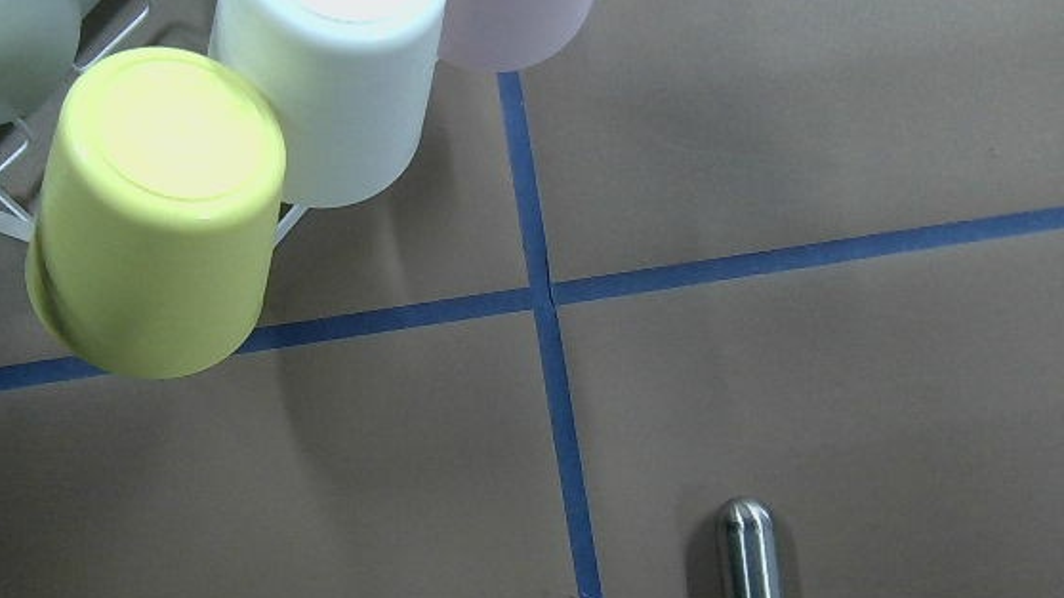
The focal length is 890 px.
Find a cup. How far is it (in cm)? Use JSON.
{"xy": [155, 231], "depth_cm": 22.3}
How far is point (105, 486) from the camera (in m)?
0.372
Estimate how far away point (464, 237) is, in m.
0.379
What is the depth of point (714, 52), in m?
0.384
